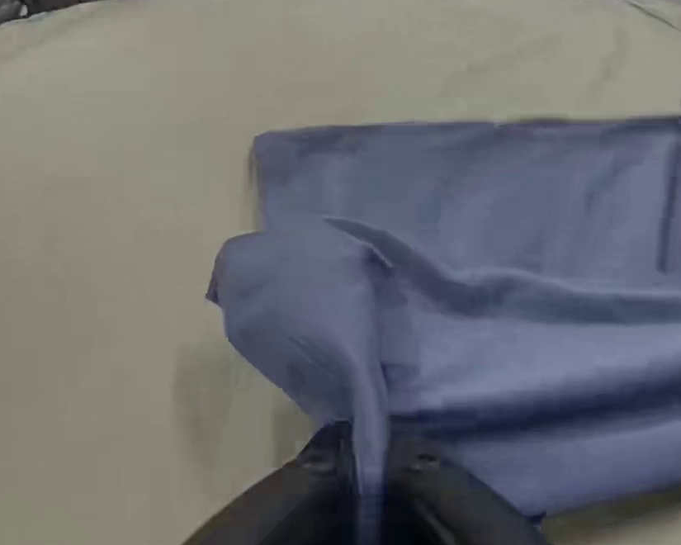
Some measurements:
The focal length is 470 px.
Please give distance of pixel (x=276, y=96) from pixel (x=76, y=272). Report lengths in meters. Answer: about 0.253 m
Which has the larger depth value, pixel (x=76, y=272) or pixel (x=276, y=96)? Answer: pixel (x=276, y=96)
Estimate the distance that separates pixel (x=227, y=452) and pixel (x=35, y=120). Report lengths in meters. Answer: about 0.441 m
